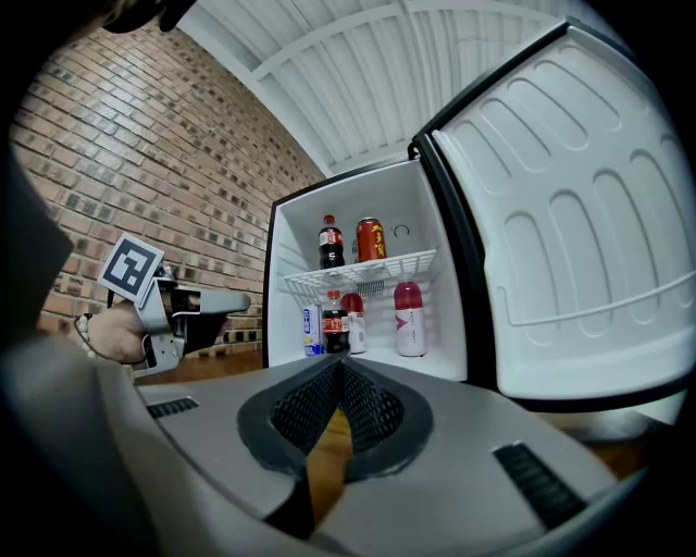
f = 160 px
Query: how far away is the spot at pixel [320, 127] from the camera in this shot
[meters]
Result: About 1.395 m from the camera.
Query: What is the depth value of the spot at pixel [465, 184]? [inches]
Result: 6.9 in.
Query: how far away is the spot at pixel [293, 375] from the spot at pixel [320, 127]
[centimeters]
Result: About 211.7 cm, straight-line.
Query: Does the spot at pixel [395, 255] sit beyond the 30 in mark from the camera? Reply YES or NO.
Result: NO
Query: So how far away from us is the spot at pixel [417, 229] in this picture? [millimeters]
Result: Its depth is about 456 mm.
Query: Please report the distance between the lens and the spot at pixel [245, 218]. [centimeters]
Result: About 74.2 cm from the camera.
